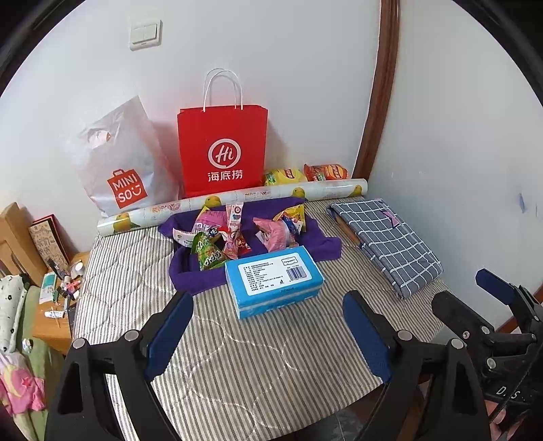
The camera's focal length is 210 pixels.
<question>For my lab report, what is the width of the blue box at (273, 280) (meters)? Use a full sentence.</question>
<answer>The real-world width of the blue box at (273, 280) is close to 0.098 m.</answer>
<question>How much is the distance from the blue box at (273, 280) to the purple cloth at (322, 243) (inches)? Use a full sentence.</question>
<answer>The straight-line distance between the blue box at (273, 280) and the purple cloth at (322, 243) is 6.8 in.</answer>
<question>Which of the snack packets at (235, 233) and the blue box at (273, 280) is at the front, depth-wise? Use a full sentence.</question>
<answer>Of the snack packets at (235, 233) and the blue box at (273, 280), the shallower in depth is the blue box.</answer>
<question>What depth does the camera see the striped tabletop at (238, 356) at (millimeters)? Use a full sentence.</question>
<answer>The estimated depth of the striped tabletop at (238, 356) from the camera is 286 mm.</answer>
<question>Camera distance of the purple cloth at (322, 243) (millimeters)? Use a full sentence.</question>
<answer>The purple cloth at (322, 243) sits 454 mm from the camera.</answer>
